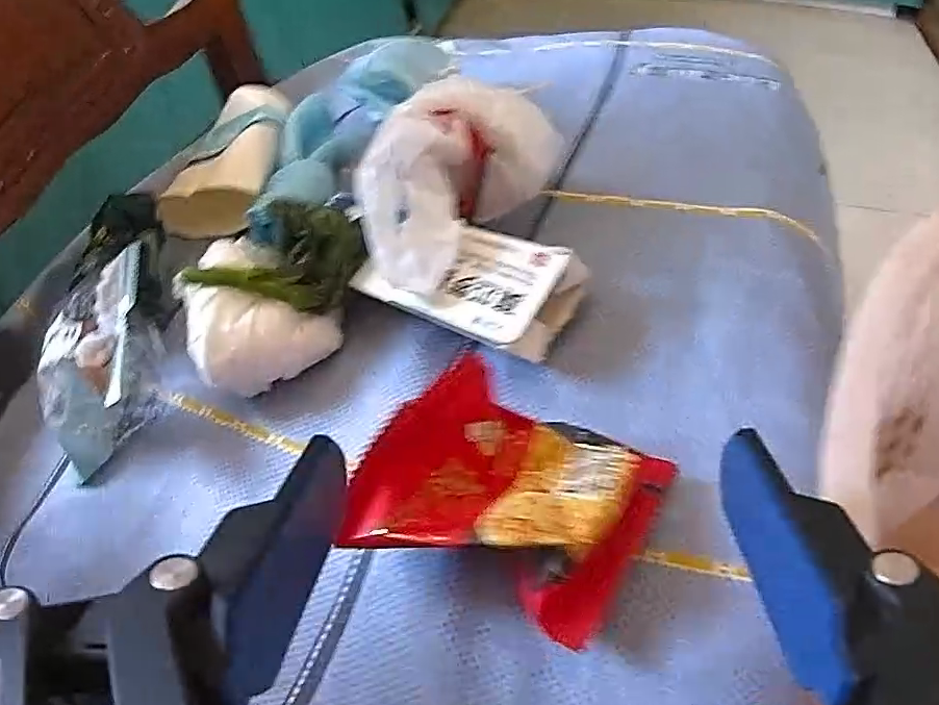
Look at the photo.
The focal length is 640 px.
the white plastic bag seen at [417, 168] span across ... 56 millimetres
the white plastic bag seen at [417, 168] distance to camera ... 229 millimetres
